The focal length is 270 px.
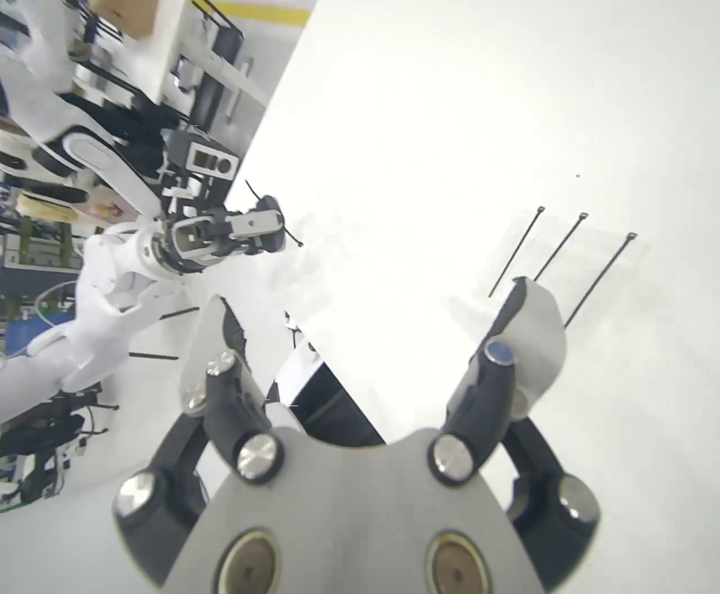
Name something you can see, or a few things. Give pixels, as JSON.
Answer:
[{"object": "zip tie", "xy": [293, 239]}]

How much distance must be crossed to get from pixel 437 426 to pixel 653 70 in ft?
1.28

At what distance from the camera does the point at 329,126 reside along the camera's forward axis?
0.42 meters

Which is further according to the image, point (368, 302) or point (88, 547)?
point (88, 547)

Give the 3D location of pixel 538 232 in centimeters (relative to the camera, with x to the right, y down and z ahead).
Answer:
(17.2, -5.0, 25.6)

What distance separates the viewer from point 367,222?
14.49 inches

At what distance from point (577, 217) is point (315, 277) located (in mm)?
331

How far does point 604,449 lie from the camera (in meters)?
0.22

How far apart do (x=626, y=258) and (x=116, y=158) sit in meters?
1.88

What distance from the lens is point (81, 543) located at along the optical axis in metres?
2.50

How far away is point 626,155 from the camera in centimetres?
22.4

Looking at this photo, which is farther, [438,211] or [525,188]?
[438,211]

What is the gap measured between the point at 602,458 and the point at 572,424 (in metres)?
0.03

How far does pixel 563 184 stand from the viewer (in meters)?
0.25

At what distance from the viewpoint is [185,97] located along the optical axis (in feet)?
7.28

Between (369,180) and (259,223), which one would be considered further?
(369,180)

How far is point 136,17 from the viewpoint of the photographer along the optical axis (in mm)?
1031

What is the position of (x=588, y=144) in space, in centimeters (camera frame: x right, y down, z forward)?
(20.7, -13.0, 24.0)
